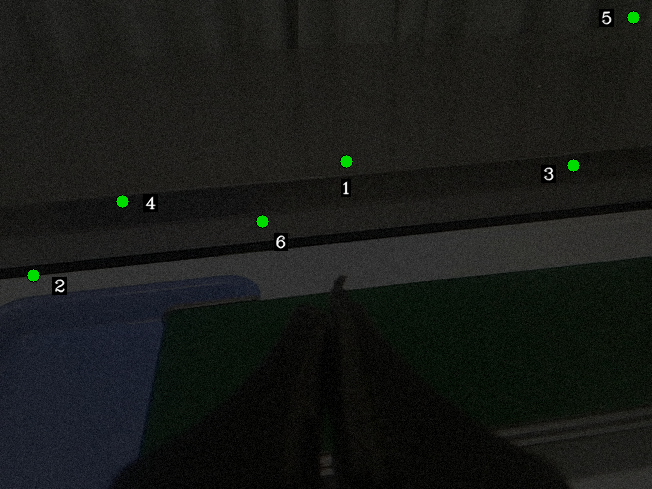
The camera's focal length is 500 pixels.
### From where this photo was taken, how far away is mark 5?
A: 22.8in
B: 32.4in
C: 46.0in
C

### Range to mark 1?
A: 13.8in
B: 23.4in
B

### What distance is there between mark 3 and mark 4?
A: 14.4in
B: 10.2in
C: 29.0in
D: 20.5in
D

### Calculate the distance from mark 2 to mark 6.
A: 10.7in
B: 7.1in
A

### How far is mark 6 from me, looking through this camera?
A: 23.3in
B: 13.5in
A

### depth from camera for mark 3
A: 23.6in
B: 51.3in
A

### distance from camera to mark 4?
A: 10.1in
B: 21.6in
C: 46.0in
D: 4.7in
B

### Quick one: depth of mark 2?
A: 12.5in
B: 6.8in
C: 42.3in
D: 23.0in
D

